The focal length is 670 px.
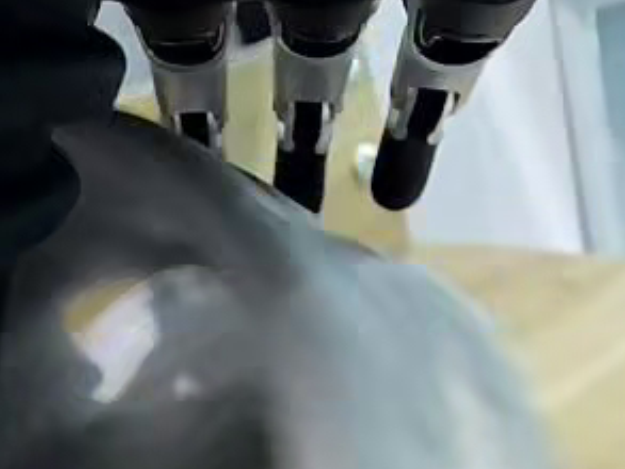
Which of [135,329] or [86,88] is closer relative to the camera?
[86,88]

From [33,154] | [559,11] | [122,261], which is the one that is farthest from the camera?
[559,11]

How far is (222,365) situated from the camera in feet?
0.426

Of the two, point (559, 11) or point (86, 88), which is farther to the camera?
point (559, 11)

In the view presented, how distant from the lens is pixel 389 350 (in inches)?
4.60

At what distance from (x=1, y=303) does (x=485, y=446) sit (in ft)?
0.368

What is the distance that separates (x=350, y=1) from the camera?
101mm

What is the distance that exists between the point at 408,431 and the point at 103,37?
79 mm

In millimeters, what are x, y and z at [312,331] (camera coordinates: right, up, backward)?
(0, -14, -96)

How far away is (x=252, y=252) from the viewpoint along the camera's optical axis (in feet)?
0.353

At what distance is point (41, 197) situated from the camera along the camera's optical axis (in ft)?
0.201

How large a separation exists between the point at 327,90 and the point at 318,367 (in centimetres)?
7.5

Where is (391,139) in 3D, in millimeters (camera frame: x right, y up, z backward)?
(17, 21, -156)

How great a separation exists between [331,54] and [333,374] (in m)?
0.073

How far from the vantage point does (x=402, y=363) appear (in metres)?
0.120

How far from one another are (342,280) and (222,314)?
0.030 meters

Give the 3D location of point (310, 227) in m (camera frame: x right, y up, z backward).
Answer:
(0.000, 0.001, -0.124)

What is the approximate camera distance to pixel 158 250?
12.3cm

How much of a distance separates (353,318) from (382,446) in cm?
2.0

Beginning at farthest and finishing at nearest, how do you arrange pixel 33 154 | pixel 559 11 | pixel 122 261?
pixel 559 11
pixel 122 261
pixel 33 154

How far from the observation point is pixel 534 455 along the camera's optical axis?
0.182 metres

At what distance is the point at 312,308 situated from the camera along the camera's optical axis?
0.099 meters

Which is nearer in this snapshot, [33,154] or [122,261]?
[33,154]
